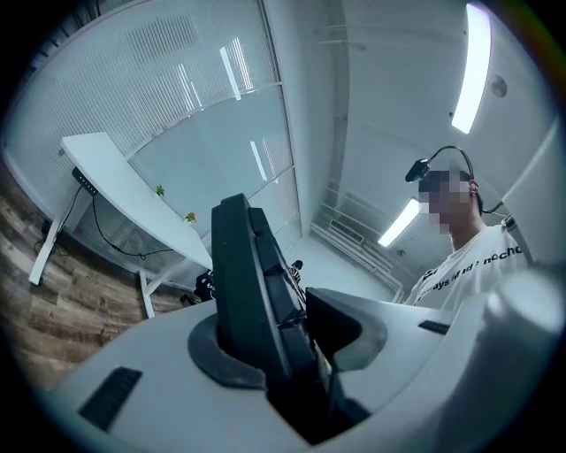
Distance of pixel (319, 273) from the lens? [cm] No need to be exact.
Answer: About 298 centimetres from the camera.
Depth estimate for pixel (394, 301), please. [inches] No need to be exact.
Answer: About 79 inches.
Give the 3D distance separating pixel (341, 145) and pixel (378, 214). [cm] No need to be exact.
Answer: Looks like 147 centimetres.
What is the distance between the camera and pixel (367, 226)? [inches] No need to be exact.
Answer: Maybe 101 inches.
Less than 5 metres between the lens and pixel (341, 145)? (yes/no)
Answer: Yes
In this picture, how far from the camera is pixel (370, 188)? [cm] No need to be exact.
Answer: About 208 centimetres from the camera.
